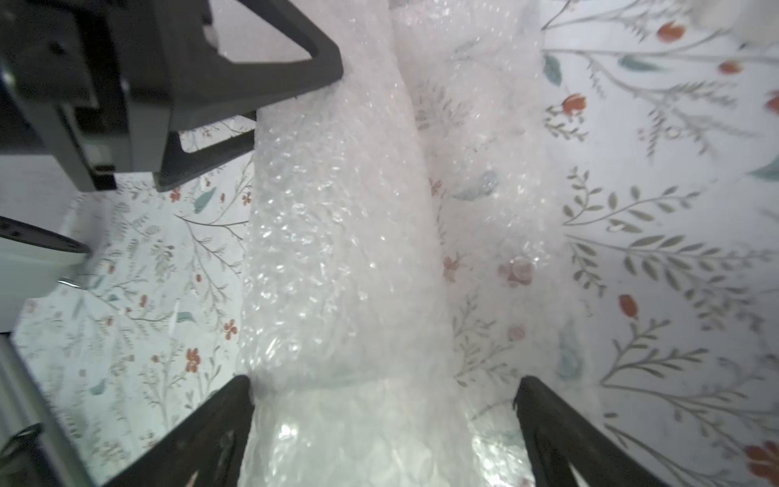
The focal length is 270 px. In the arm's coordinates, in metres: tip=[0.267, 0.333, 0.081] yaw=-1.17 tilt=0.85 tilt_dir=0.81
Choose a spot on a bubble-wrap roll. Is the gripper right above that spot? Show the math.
Bubble-wrap roll: at (337, 253)
Where the gripper would land: (435, 369)
Gap right in the image ≈ -0.014 m
Gap up in the image ≈ 0.045 m
Image right, in the arm's axes = (cos(yaw), sin(yaw)) = (cos(-1.17), sin(-1.17)) = (0.390, -0.921)
Image up, in the arm's axes = (-sin(yaw), cos(yaw)) = (0.921, 0.390)
Move = gap right × image right + gap up × image up = -0.014 × (0.390, -0.921) + 0.045 × (0.921, 0.390) = (0.036, 0.030) m
New position = tip + move = (0.267, 0.333) + (0.036, 0.030) = (0.303, 0.363) m
Length of the move = √(0.036² + 0.030²) = 0.047 m
Lined up (within 0.02 m)? 0.047 ≥ 0.02, so no
